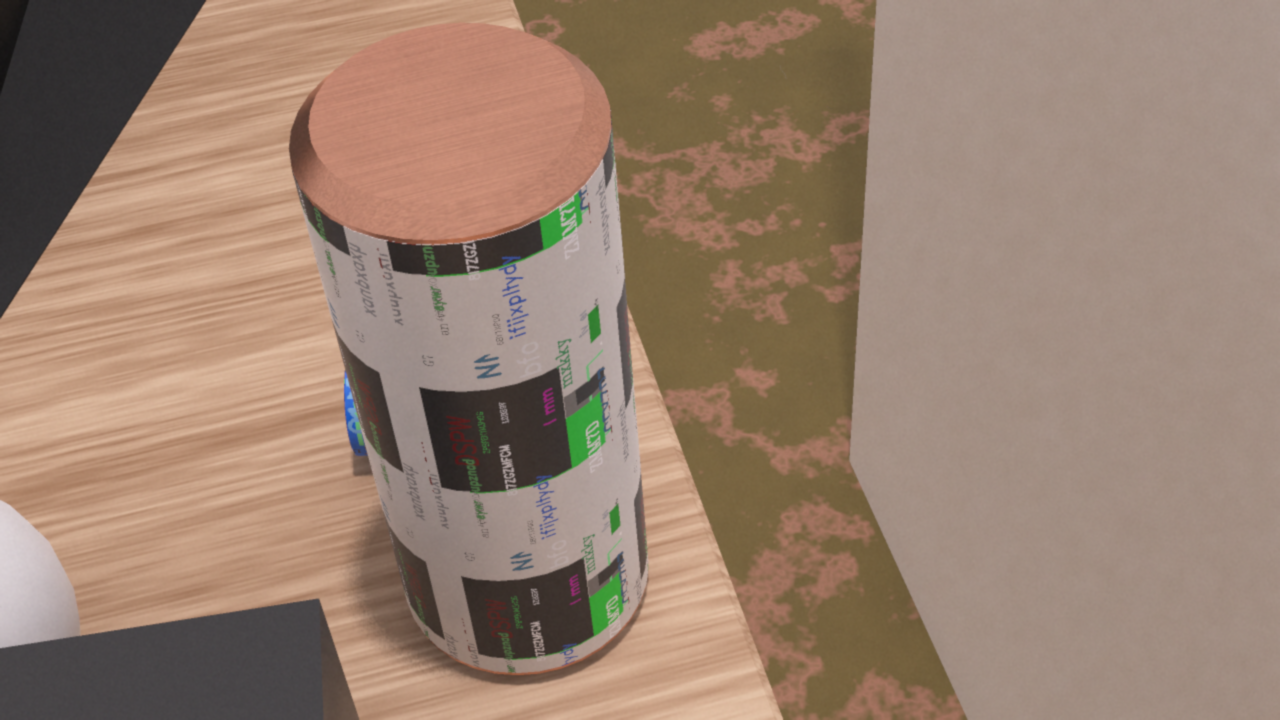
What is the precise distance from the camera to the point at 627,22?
1.910m

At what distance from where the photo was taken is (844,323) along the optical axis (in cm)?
159.7

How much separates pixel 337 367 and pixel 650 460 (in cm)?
8.3

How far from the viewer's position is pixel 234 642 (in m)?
0.303

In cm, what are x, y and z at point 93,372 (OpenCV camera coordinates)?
(-13.5, 0.3, 43.3)

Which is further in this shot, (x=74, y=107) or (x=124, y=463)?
(x=74, y=107)

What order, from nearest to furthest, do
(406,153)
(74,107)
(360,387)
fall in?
1. (406,153)
2. (360,387)
3. (74,107)

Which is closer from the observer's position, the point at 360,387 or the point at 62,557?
the point at 360,387

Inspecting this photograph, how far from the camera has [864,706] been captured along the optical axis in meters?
1.333

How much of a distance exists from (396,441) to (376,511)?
0.089 metres

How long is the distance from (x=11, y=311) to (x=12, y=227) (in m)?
0.031

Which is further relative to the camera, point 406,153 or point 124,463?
point 124,463

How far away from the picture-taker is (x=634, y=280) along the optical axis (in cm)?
164.8

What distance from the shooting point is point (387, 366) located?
0.298 metres

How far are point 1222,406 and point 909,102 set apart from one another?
386 mm

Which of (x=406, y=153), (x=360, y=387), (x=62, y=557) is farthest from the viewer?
(x=62, y=557)

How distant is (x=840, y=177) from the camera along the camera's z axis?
1727 mm

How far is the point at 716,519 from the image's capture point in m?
1.458

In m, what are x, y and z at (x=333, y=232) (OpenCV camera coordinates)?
(-0.049, -0.020, 0.278)

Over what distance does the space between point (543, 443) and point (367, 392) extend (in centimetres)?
3.2

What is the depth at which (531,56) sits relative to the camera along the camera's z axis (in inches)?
11.53

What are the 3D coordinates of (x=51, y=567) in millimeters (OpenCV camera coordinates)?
(-114, 40, 342)
